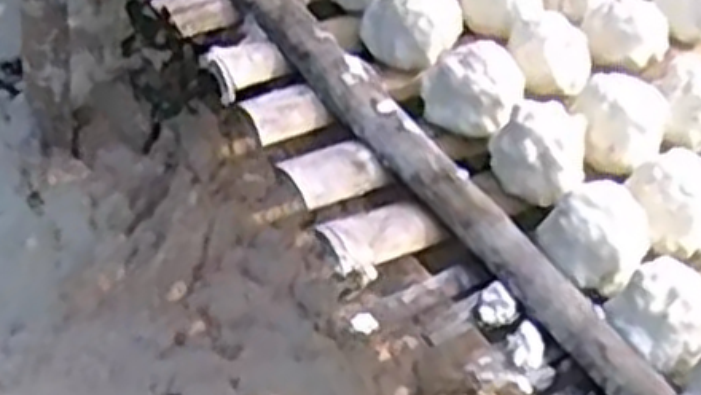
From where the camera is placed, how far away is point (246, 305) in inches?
58.76

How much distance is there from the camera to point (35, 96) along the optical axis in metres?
1.572

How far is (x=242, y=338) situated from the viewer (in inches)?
57.10

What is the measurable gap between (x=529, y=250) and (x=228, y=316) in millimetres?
726

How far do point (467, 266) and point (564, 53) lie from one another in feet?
0.752

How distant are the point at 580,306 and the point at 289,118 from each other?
0.271m

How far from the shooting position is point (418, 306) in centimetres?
80.5

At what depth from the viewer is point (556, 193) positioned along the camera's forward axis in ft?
2.846

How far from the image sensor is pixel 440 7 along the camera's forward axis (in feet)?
3.198

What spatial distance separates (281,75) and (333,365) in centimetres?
58.2

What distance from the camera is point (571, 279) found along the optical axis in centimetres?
82.4

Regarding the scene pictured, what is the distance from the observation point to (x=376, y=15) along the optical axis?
959 millimetres

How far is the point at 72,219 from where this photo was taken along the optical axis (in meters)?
1.632

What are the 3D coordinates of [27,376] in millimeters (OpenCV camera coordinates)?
(-407, 226, 1380)

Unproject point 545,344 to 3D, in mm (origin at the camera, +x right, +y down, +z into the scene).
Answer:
(136, 103, 790)

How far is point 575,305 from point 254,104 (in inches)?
11.88

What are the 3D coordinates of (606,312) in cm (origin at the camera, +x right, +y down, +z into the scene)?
(18.1, 8.3, 81.0)
